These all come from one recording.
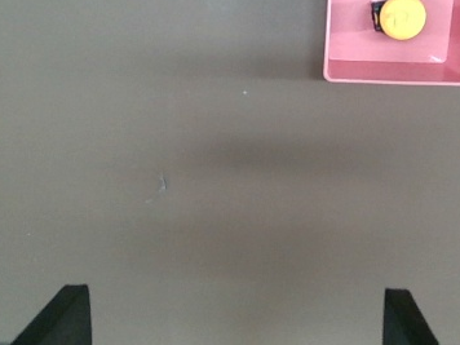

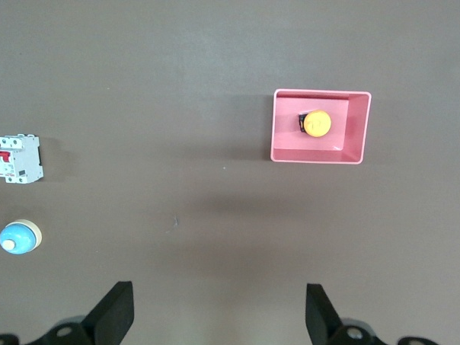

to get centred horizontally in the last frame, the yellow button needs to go left.
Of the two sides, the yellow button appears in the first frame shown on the right.
